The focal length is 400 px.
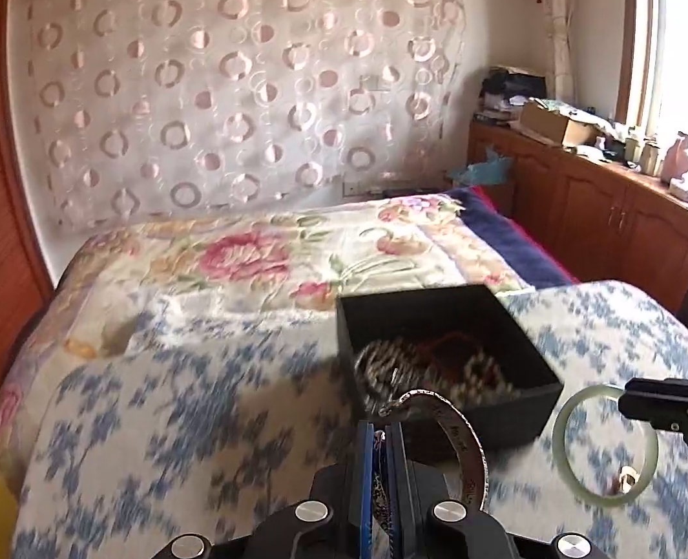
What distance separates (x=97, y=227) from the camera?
6.013 ft

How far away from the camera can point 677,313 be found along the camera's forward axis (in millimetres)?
1037

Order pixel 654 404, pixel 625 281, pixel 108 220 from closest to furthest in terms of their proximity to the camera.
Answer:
pixel 654 404
pixel 625 281
pixel 108 220

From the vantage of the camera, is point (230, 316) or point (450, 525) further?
point (230, 316)

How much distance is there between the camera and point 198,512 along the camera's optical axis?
0.673 ft

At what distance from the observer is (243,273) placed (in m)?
1.044

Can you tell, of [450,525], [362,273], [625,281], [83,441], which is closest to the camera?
[450,525]

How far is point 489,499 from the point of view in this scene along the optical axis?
8.14 inches

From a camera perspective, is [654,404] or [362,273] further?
[362,273]

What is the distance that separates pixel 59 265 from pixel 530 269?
228.3cm

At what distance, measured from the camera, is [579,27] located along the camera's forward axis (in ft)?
5.119

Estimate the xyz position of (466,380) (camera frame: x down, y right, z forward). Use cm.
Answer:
(7.7, 9.4, 28.8)

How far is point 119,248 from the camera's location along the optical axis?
1.135 metres

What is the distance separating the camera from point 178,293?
0.964m

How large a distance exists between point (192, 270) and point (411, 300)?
0.905 meters

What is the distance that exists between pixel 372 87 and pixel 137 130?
3.928ft

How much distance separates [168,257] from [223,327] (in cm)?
47.7

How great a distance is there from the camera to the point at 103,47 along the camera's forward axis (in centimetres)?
142.4

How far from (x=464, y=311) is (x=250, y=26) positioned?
1.890 meters

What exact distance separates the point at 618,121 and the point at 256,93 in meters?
1.793

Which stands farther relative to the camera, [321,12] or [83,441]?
[321,12]

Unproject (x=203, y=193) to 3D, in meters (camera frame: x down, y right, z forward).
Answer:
(-0.459, -0.730, 1.948)

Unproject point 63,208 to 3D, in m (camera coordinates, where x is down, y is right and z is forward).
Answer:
(-0.433, -1.498, 1.719)
